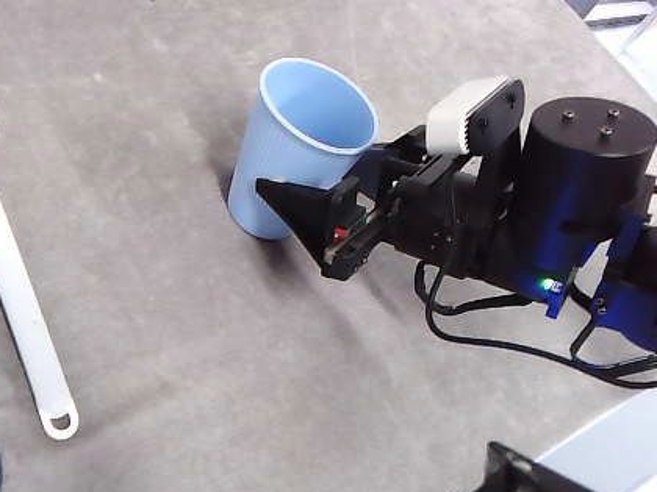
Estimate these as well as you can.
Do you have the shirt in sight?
No
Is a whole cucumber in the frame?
No
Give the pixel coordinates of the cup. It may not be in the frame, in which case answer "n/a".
(297,146)
